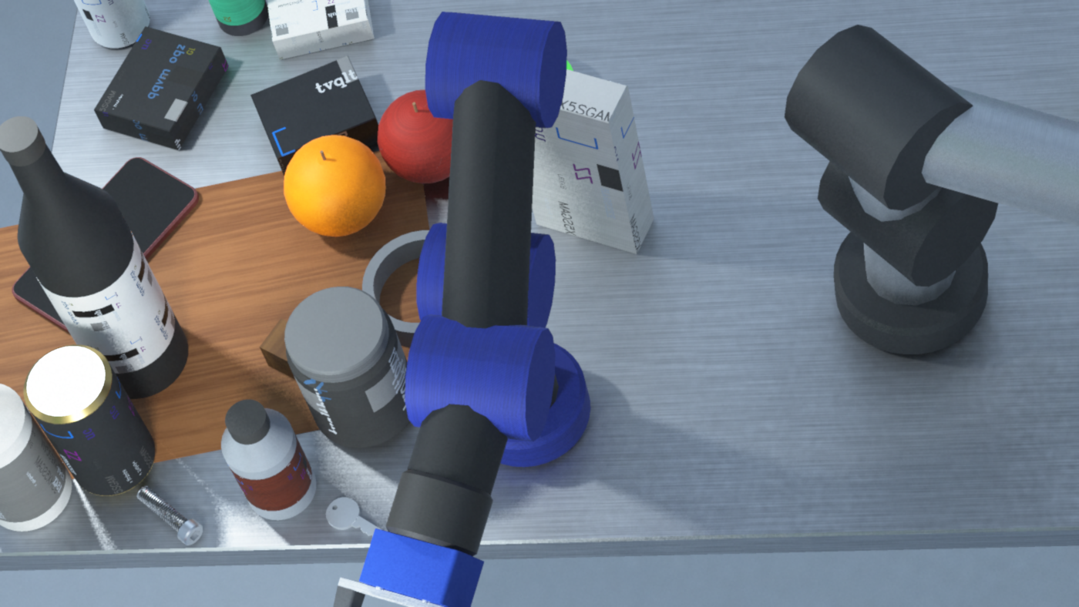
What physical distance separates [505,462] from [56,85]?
1.648 metres

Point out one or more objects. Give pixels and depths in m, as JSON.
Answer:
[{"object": "box", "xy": [593, 167], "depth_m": 1.834}, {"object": "can", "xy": [89, 420], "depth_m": 1.780}]

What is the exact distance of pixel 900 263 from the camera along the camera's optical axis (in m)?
1.729

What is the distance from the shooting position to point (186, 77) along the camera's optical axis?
6.702 feet

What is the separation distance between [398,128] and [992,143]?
0.518 metres

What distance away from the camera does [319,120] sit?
6.537ft

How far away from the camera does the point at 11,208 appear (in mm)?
3204

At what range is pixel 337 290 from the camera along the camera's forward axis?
180.6cm

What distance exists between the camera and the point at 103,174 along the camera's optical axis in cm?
203.8

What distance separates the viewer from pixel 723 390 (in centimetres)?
184.4

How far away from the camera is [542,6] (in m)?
2.062

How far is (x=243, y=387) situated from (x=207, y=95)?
0.937ft

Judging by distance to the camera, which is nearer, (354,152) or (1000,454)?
(1000,454)

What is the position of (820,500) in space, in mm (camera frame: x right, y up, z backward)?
(203, -142, -1785)

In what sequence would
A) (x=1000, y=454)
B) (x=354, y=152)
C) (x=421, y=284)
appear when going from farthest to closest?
(x=354, y=152) > (x=1000, y=454) > (x=421, y=284)

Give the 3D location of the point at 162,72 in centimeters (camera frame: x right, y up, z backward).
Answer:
(-31.3, 19.1, -204.9)

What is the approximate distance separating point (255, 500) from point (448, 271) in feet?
1.048

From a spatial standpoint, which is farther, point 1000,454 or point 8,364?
point 8,364
